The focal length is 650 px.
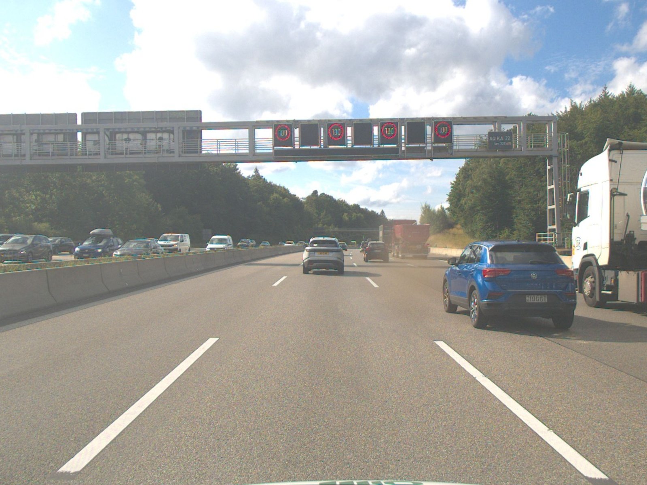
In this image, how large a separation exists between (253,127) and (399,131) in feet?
35.6

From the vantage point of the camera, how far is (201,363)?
8.16 m

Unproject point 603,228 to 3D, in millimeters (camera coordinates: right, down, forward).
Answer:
(6670, -311, 15400)

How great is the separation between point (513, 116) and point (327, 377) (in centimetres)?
4312

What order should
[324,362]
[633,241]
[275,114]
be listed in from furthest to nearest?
[275,114] > [633,241] > [324,362]

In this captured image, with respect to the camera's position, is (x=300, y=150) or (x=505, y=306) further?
(x=300, y=150)

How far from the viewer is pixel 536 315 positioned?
9.99 meters

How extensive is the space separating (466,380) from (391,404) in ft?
4.83

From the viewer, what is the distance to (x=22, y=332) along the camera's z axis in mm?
10680

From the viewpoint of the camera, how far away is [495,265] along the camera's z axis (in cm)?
1100

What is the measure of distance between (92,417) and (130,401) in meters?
0.59

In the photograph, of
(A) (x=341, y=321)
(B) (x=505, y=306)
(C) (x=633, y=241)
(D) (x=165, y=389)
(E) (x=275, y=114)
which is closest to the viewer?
(D) (x=165, y=389)

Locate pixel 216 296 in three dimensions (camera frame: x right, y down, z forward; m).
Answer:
(-2.90, 1.41, 17.74)

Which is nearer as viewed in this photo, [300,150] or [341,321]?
[341,321]

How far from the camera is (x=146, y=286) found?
68.7ft

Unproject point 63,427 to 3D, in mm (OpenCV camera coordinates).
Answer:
(-2116, 1433, 5369)

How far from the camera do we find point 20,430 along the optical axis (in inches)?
204

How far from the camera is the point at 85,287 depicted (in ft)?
54.7

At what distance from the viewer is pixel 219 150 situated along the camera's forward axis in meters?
48.6

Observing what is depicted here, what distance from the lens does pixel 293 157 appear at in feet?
154

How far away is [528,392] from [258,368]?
315cm

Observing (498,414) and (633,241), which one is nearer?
(498,414)

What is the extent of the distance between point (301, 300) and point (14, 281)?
6.79 m
